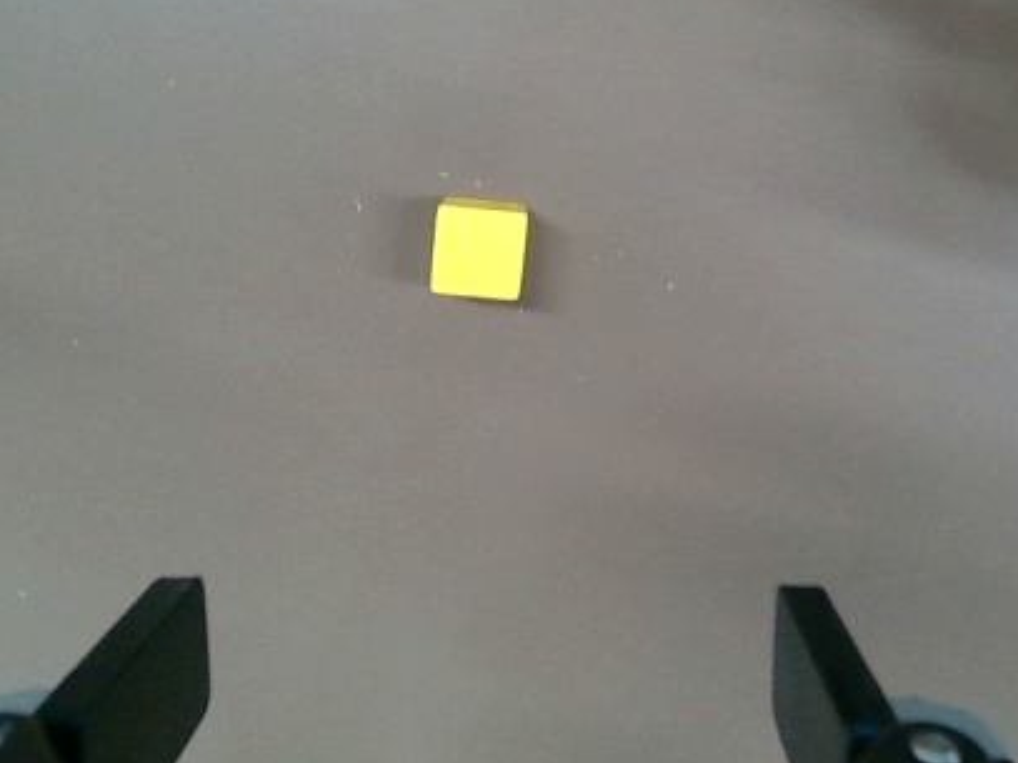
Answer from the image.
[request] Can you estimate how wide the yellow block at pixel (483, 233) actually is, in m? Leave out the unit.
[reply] 0.050
